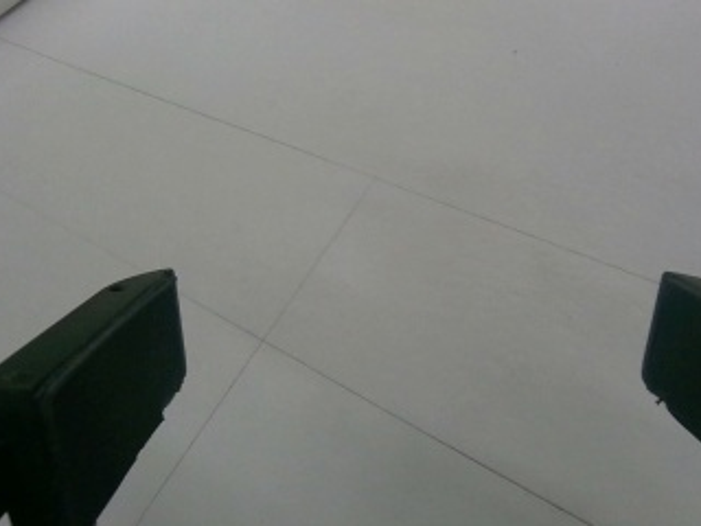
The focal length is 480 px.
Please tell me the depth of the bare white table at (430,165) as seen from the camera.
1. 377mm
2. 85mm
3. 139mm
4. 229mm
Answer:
4
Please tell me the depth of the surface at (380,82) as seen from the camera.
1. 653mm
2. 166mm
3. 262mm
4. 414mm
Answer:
3
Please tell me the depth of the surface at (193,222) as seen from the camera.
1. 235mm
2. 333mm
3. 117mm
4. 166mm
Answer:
1
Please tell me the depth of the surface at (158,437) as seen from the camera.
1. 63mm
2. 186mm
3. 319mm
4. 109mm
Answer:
2
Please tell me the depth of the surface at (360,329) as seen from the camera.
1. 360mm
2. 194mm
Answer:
2
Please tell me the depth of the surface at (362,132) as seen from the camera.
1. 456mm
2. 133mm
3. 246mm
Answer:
3
